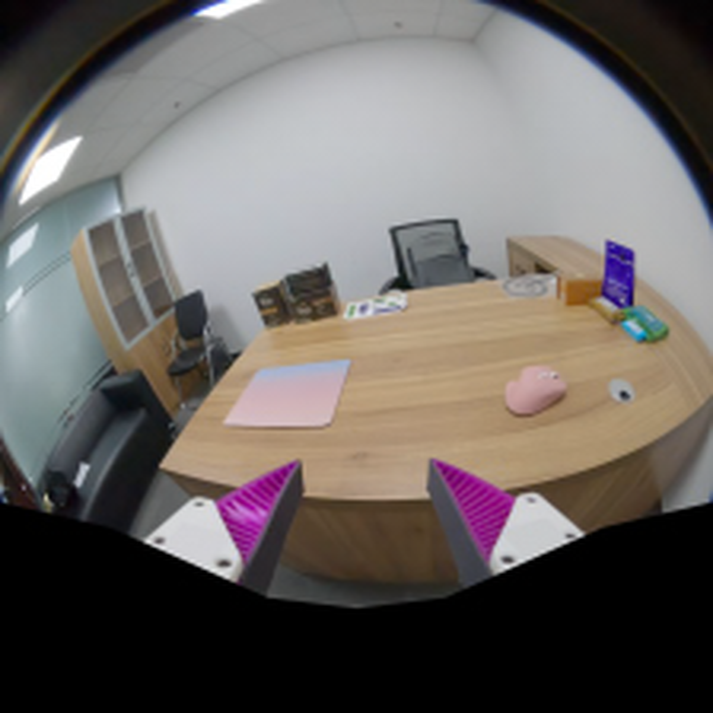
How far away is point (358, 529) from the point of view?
1.332 ft

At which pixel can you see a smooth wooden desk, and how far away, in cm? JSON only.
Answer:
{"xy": [383, 399], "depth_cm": 50.2}

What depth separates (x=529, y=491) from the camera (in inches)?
11.06

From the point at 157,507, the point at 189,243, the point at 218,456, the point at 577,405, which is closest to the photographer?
the point at 577,405

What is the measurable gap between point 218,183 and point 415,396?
2323 mm

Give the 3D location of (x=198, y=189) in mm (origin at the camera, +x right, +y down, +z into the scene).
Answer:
(-1362, -1434, 1775)

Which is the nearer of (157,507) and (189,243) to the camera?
(157,507)

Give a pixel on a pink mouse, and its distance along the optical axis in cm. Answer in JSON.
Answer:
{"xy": [536, 393], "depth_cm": 36.7}

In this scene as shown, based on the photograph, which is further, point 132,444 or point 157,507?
point 132,444

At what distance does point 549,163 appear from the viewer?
49.21 inches

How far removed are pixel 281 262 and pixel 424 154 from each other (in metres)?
1.380

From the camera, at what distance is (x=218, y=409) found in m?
0.609

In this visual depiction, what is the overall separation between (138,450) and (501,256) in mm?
2876

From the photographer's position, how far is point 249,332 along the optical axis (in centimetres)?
249.8

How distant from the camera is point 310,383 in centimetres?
60.2

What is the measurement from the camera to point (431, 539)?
1.334 feet

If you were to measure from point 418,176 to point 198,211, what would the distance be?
1.823m

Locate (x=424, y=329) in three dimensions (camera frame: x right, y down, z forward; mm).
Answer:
(170, -66, 685)

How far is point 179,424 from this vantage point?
6.247ft
